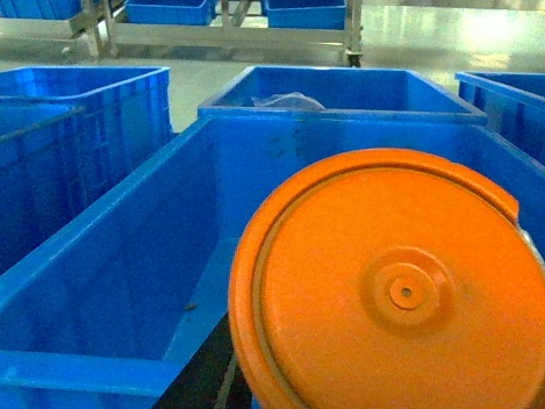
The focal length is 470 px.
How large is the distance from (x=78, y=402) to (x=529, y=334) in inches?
5.97

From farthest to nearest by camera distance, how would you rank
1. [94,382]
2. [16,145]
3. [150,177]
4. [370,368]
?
[16,145] > [150,177] > [94,382] > [370,368]

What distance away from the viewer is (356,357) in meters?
0.061

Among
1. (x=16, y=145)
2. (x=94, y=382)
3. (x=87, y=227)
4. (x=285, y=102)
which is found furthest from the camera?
(x=285, y=102)

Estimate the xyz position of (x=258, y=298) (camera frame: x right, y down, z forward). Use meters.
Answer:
(-0.002, 0.013, 0.063)

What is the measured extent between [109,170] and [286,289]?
0.700 meters

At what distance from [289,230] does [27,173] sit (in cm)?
48.4

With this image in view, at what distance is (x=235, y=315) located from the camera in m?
0.064

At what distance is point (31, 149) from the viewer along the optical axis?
0.487 m

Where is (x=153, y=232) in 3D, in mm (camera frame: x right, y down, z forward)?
(-88, 22, 356)

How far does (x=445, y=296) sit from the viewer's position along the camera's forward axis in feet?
0.202

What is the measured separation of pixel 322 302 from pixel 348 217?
12mm

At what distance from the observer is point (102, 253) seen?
0.274 meters

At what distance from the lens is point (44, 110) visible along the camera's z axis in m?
0.589

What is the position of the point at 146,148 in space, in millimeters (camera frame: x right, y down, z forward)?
(-231, -104, 881)

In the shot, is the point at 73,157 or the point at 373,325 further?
the point at 73,157

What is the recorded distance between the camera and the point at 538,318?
0.198ft

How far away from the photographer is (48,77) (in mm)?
1038

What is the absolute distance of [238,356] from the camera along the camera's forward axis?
0.064m

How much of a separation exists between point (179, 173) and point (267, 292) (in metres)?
0.365

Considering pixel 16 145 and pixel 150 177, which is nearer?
pixel 150 177

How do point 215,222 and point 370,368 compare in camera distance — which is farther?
point 215,222
